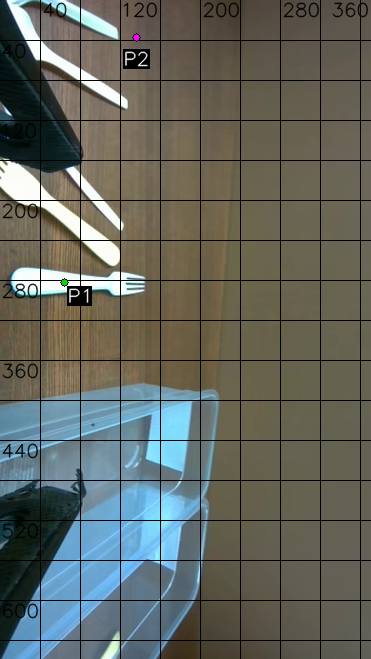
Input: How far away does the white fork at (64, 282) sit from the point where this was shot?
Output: 11.8 in
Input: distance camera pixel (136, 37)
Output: 13.7 in
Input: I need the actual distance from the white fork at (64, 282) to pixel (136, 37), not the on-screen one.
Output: 10.8 in
